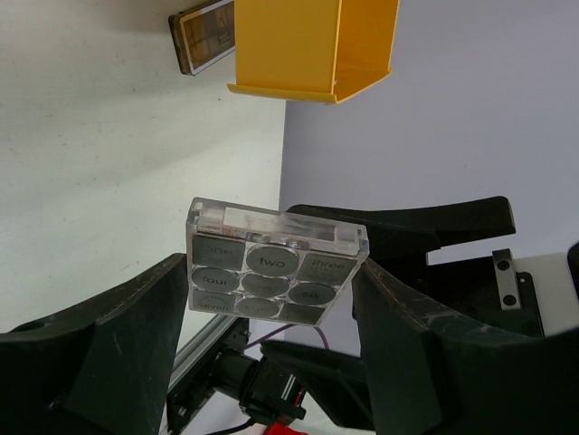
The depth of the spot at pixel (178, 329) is 12.7 centimeters.
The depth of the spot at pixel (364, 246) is 12.7 centimeters.
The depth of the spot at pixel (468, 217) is 19.6 centimeters.
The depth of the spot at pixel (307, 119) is 63.6 centimeters.
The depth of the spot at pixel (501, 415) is 4.9 centimeters.
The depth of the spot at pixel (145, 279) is 11.0 centimeters.
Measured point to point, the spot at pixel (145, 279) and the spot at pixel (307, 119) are 56.9 centimeters apart.
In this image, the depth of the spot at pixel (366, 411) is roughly 17.8 centimeters.
